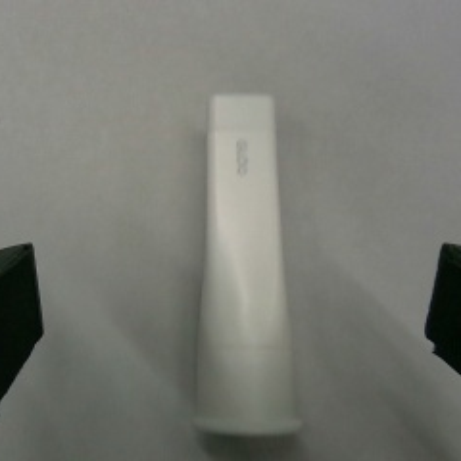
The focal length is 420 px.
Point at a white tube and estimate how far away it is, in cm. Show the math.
Position in the image: (242, 279)
Endpoints: (247, 95), (247, 435)
Apparent size = 435 − 95 = 340 px
Physical size ≈ 8.9 cm
Depth = focal length × physical size / apparent size = 420 × 8.9 / 340 = 11.0 cm
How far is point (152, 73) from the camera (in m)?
0.145
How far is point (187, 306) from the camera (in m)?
0.122
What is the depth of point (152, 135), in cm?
13.8
